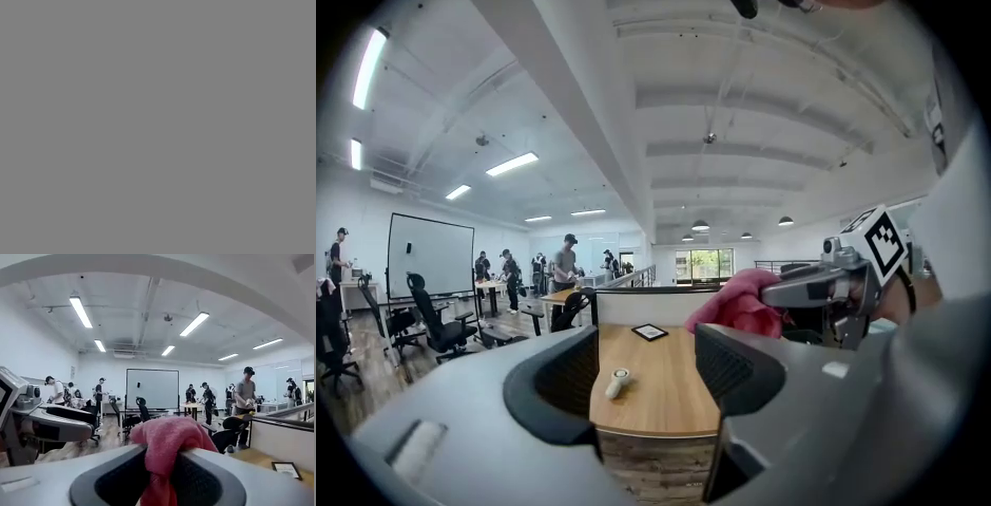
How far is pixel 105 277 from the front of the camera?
226.1 cm

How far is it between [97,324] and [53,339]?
1.609 meters

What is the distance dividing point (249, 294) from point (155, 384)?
7.939ft

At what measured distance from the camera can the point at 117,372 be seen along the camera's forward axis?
5.692m

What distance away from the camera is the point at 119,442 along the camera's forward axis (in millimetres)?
2985

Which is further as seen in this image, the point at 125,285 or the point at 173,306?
the point at 173,306

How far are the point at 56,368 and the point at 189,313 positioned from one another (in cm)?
494.1

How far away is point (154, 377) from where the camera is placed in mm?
3010

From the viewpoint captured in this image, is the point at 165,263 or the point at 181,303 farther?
the point at 181,303

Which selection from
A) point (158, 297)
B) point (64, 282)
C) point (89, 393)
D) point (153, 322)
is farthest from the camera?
point (89, 393)

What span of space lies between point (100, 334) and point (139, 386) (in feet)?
11.021

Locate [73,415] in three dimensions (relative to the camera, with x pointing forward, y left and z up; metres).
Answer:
(0.227, 0.164, -0.067)

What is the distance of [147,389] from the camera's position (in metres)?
2.955

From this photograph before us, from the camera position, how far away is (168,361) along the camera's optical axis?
5.853 metres

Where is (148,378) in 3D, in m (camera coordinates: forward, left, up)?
(2.984, 0.199, 0.031)

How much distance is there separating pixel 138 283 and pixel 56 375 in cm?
410.5

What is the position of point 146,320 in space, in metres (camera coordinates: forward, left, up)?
(4.087, 0.350, 1.944)

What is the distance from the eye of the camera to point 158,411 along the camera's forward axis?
3.116 metres

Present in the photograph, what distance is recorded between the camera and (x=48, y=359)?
356.2cm

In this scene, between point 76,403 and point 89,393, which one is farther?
point 89,393

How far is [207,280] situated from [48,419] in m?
1.326

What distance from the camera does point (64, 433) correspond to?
0.151 metres

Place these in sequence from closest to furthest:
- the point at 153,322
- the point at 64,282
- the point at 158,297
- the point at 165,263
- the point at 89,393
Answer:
the point at 165,263 → the point at 64,282 → the point at 158,297 → the point at 153,322 → the point at 89,393
